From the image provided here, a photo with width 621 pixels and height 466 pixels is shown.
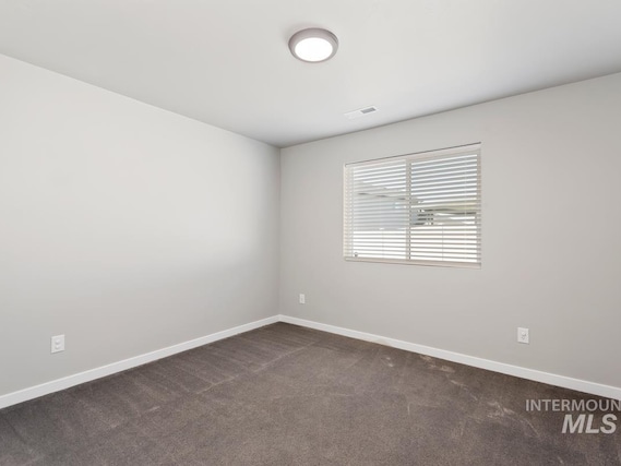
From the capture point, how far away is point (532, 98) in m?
2.75

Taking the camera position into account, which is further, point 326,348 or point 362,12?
point 326,348

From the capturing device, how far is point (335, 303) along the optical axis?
401 cm

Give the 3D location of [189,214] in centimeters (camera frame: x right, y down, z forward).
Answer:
(-128, -20, 348)

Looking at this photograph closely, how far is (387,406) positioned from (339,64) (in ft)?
8.07

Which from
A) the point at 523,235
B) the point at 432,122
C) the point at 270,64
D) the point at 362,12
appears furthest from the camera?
the point at 432,122

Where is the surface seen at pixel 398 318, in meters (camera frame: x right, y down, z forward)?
(0.95, 0.91, 3.51)

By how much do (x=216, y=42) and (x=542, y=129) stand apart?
2.61 m

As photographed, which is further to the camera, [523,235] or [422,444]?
[523,235]

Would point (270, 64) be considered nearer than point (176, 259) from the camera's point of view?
Yes

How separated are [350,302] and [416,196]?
4.69 ft

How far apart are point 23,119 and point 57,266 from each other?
3.59 feet

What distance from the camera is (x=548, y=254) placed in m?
2.68

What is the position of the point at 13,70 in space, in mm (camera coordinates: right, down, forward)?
(-2090, -1145, 2315)

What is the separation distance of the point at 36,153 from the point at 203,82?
4.38 feet

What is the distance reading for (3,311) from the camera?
229cm

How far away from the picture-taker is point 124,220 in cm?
294

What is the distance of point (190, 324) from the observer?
3.49 metres

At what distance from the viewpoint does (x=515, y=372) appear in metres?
2.81

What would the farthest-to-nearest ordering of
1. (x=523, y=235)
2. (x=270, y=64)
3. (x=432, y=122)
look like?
1. (x=432, y=122)
2. (x=523, y=235)
3. (x=270, y=64)

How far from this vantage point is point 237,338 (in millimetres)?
3795

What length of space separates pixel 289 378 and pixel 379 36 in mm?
2621

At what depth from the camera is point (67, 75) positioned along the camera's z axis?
2.55 metres
